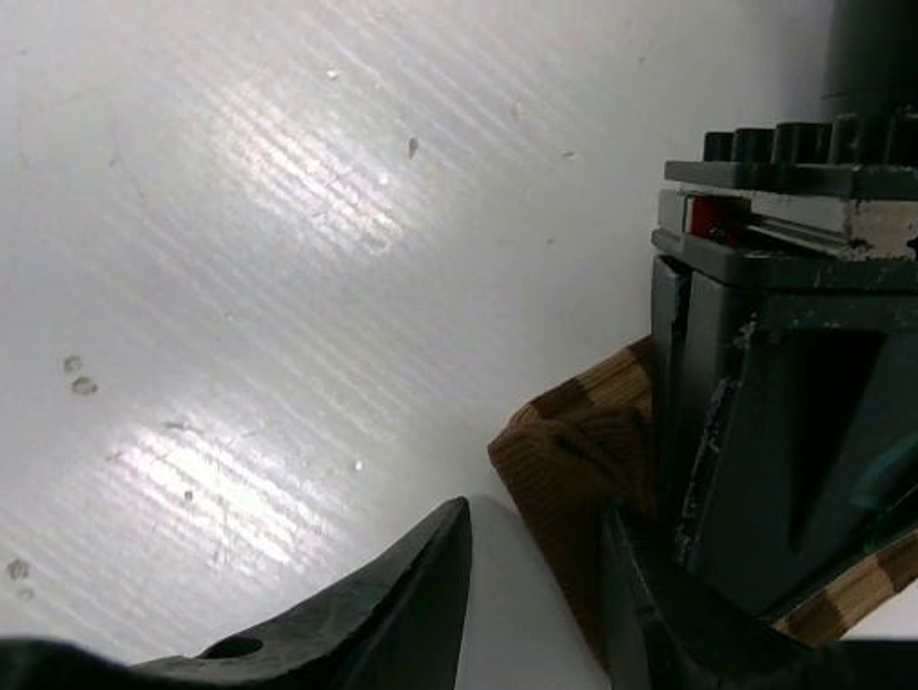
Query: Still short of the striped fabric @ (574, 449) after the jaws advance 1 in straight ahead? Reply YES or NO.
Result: NO
